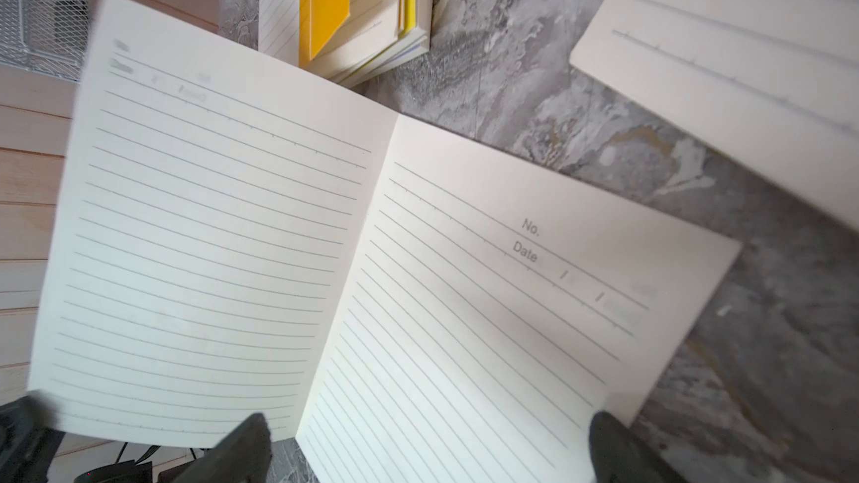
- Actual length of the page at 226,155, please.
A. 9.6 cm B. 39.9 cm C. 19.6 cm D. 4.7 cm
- C.
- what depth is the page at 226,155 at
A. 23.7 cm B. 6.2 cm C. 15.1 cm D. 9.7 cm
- C.
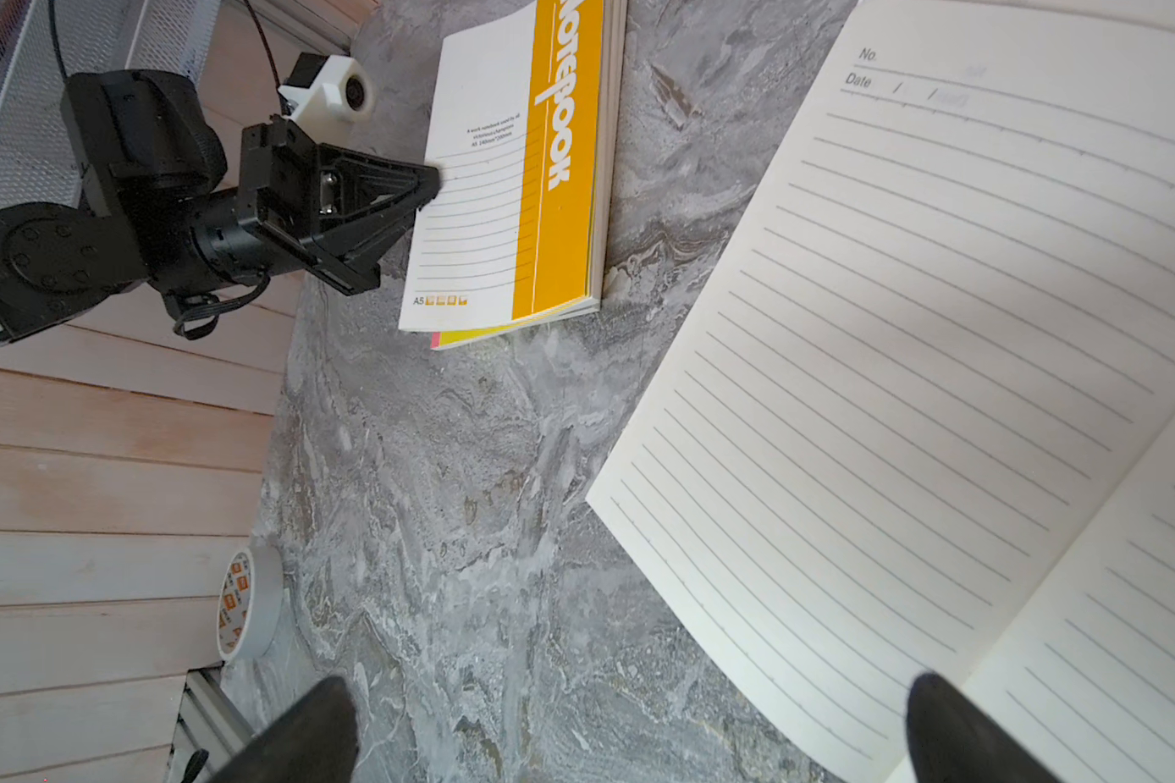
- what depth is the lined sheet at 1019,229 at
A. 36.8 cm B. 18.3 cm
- B.
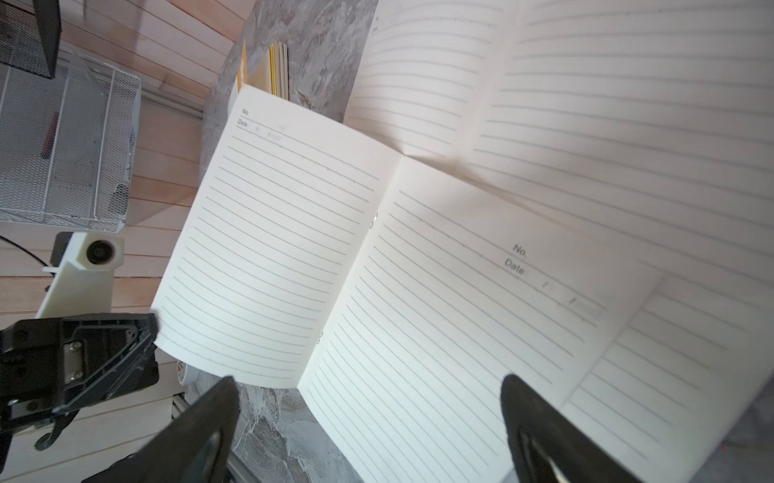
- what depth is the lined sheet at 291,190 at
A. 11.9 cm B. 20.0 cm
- B.
